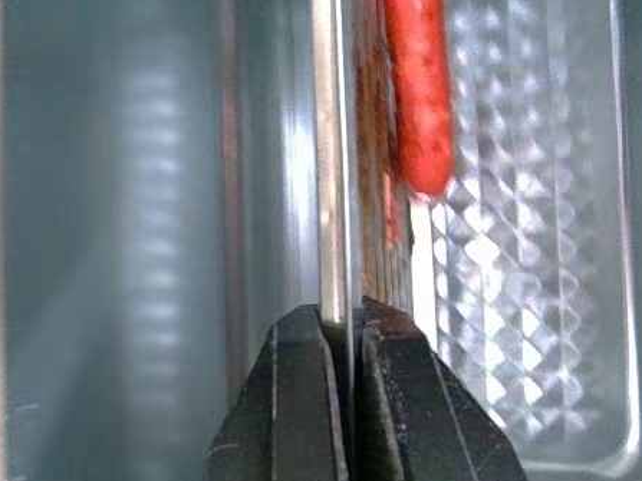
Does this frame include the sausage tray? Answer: Yes.
